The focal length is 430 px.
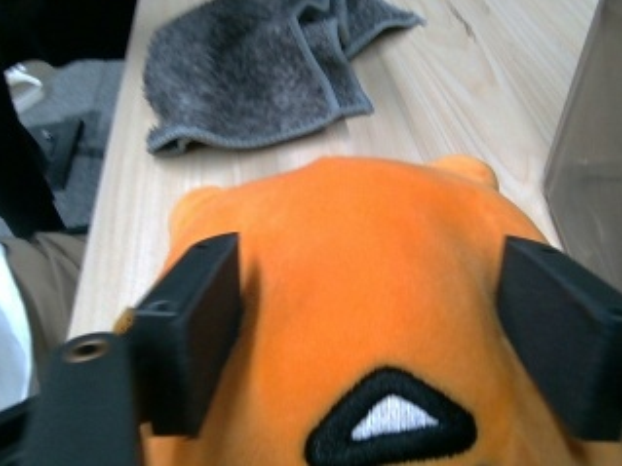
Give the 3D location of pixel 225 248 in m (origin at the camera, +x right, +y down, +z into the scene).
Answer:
(-0.018, 0.003, 0.089)

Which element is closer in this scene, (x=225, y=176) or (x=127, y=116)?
(x=225, y=176)

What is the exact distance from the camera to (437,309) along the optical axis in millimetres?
88

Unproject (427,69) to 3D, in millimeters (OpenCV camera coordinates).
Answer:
(82, -115, 293)

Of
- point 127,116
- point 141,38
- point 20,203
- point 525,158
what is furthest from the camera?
point 20,203

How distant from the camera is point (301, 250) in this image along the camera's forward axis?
103mm

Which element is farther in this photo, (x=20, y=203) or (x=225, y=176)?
(x=20, y=203)

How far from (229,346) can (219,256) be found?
0.02 meters

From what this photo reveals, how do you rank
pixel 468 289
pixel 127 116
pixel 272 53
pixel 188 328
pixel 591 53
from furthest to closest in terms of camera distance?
pixel 127 116 > pixel 272 53 > pixel 591 53 > pixel 468 289 > pixel 188 328

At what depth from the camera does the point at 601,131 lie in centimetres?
15.8

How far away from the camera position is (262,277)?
101 mm

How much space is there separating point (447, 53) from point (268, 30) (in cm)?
13.2

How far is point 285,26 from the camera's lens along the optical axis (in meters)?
0.25

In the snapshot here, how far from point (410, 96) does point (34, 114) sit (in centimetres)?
157.9

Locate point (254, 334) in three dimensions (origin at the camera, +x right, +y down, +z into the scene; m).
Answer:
(-0.012, 0.022, 0.092)

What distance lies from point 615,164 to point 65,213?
127.8cm

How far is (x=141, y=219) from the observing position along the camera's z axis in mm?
235

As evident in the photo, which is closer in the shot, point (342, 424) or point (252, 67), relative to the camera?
point (342, 424)

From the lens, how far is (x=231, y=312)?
8.9 cm

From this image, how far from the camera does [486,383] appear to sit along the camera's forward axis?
0.266 feet

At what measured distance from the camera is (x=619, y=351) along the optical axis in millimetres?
61

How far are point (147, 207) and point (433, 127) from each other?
175 mm
